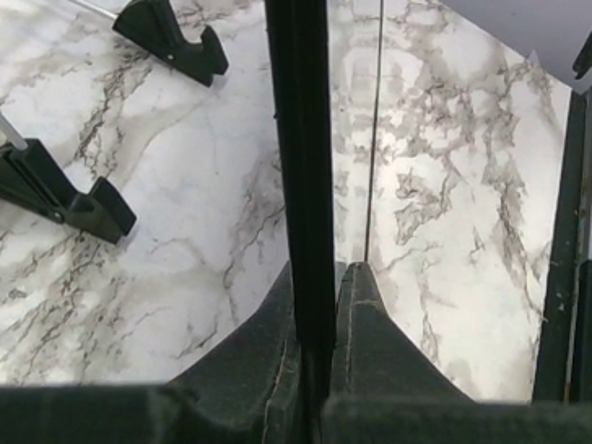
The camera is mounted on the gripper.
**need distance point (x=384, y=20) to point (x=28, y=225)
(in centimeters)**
37.4 cm

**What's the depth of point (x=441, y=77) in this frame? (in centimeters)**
55.5 cm

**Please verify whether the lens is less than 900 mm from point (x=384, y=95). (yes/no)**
yes

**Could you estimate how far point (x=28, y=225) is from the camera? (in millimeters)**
328 mm

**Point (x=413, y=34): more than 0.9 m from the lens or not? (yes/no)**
no

